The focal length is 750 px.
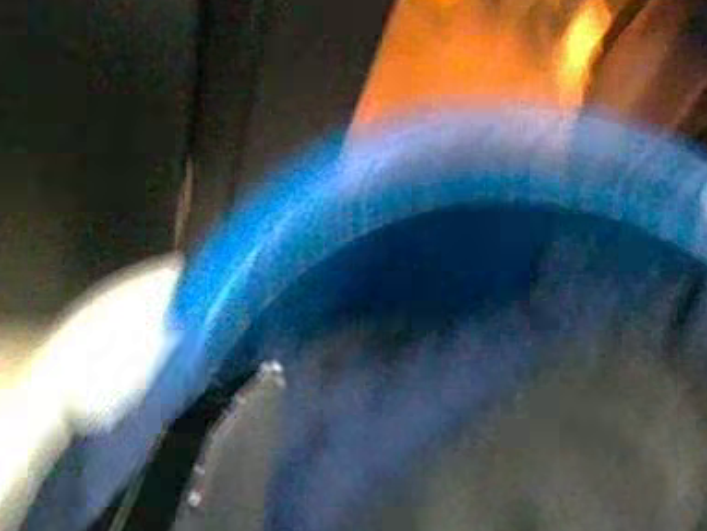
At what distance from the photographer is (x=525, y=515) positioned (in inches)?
10.01

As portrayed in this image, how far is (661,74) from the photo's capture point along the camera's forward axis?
2.808ft

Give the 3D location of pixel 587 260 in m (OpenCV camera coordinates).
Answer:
(0.107, -0.002, 0.332)

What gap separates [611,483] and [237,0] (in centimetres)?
41.4

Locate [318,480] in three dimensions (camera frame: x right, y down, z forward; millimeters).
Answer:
(-11, 74, 257)

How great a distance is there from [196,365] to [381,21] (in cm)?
42.5

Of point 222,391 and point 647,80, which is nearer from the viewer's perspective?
point 222,391

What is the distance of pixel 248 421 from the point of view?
0.10 metres

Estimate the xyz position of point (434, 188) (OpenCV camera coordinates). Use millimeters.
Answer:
(31, -29, 283)

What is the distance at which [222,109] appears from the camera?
0.62 meters

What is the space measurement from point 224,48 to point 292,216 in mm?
368

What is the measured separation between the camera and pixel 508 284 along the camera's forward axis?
0.34 m

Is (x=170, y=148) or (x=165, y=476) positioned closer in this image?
(x=165, y=476)

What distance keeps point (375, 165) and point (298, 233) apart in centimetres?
4.1

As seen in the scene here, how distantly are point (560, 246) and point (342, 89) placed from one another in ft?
1.09

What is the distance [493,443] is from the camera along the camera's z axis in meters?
0.28

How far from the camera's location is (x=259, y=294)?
0.23m

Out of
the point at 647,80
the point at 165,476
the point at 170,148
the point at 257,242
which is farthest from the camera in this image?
the point at 647,80

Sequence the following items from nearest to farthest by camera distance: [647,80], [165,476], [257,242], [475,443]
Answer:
[165,476]
[257,242]
[475,443]
[647,80]

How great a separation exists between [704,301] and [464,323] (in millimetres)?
105

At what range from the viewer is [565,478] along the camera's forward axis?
26.5cm

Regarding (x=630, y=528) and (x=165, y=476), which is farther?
(x=630, y=528)

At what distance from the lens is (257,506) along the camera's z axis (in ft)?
0.34
